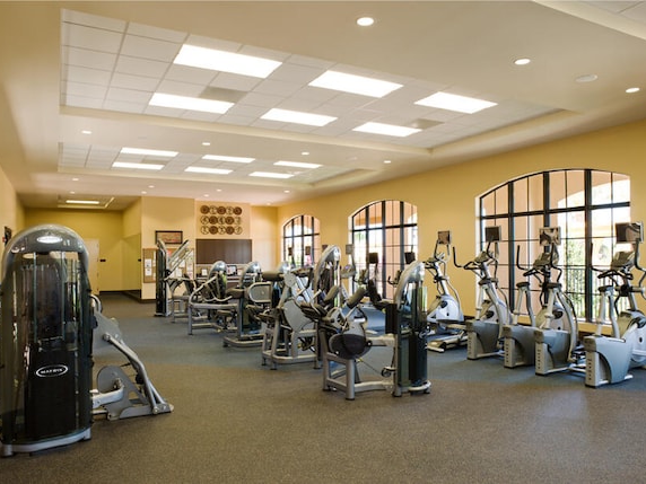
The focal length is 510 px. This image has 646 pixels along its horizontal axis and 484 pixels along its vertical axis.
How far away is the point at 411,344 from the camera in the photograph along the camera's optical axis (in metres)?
5.03

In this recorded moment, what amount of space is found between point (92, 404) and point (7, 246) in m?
1.38

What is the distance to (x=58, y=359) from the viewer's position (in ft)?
11.9

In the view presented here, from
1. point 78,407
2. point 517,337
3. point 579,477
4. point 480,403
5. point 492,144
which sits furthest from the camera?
point 492,144

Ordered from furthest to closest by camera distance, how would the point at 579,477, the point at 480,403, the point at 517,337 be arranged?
the point at 517,337 → the point at 480,403 → the point at 579,477

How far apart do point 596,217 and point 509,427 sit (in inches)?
207

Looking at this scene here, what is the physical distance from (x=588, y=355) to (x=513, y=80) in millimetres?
3064

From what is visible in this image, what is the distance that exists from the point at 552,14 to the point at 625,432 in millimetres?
3352

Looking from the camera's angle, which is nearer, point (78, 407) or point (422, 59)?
point (78, 407)

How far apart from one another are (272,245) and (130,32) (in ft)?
46.6

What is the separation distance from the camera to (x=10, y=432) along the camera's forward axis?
3.52 metres

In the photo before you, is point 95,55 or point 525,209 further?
point 525,209

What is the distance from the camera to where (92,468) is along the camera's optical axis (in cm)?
334

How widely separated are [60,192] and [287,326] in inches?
429

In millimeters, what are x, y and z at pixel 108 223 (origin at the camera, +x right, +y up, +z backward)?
(-8238, 695, -19442)

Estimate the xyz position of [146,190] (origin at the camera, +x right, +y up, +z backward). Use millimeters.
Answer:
(-4941, 1452, -14128)

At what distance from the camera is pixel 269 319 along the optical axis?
658 cm

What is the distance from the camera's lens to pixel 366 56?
4.88m

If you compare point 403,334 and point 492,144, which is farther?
point 492,144

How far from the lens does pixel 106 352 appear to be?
7.24 metres

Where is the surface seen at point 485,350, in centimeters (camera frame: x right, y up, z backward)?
(219, -147, -689)

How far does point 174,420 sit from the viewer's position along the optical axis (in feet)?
14.1

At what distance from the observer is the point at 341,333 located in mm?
4873
